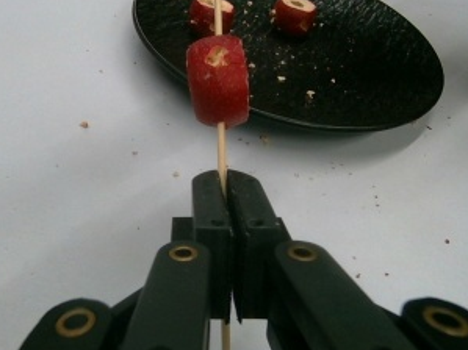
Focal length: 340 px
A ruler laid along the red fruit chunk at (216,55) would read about 0.9 in.
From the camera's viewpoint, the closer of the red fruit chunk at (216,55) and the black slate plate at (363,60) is the red fruit chunk.
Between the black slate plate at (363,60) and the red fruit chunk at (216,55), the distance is 7.7 in.
